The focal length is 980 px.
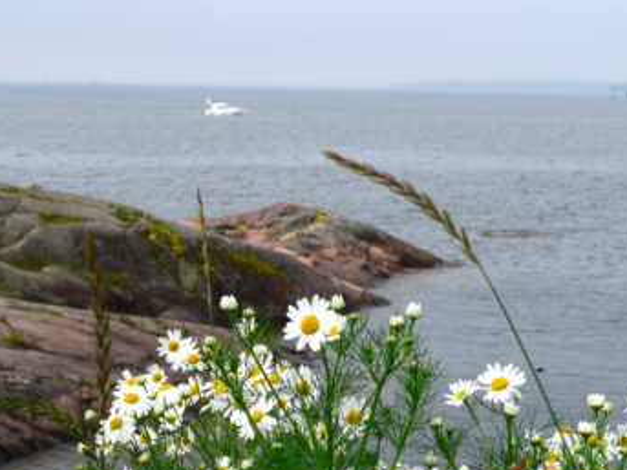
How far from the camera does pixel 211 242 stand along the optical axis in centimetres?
1921

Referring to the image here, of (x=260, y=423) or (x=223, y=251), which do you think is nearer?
(x=260, y=423)

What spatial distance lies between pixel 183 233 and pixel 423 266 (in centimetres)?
924

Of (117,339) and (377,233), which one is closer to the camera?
(117,339)

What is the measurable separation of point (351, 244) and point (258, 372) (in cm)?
2239

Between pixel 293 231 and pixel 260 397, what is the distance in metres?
22.6

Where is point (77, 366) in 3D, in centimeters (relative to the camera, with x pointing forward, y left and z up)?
(1217, 290, -162)

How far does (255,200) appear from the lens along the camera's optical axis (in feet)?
167

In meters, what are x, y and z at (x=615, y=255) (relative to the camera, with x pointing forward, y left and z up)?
(31.16, -9.65, -0.65)

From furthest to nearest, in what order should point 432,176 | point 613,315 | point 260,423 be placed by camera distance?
point 432,176
point 613,315
point 260,423

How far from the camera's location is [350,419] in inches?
126

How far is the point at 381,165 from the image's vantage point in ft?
244

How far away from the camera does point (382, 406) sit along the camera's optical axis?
11.4 feet

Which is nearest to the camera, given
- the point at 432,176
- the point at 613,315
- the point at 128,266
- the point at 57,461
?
the point at 57,461

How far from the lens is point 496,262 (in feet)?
94.9

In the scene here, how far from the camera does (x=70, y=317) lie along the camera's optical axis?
46.3ft

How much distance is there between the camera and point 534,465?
3244mm

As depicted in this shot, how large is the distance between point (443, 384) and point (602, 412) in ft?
30.2

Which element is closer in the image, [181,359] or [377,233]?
[181,359]

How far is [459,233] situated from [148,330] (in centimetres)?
1298

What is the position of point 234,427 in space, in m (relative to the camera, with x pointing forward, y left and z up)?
(3.80, 0.30, -0.74)

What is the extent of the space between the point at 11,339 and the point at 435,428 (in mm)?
9867

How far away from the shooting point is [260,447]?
121 inches
